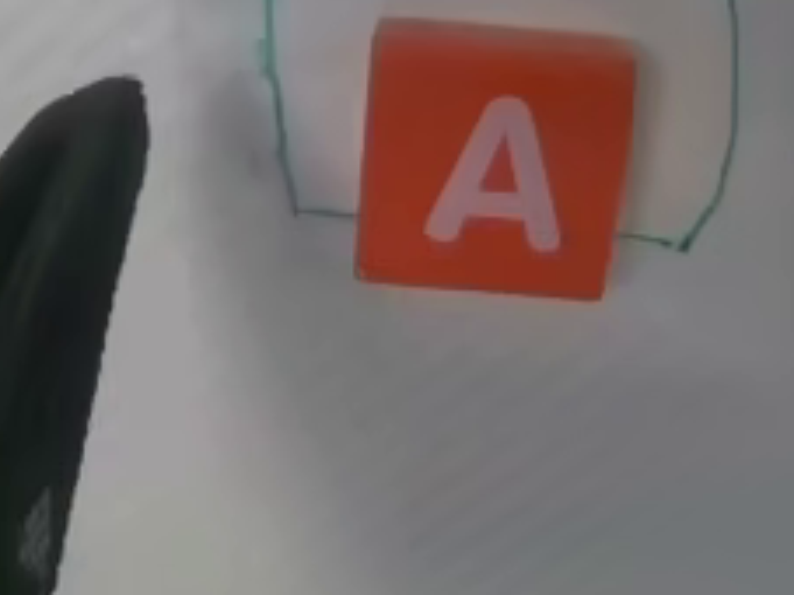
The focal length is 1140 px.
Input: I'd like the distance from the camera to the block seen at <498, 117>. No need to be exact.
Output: Roughly 0.13m from the viewpoint.
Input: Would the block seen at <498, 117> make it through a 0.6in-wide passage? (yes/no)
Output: no
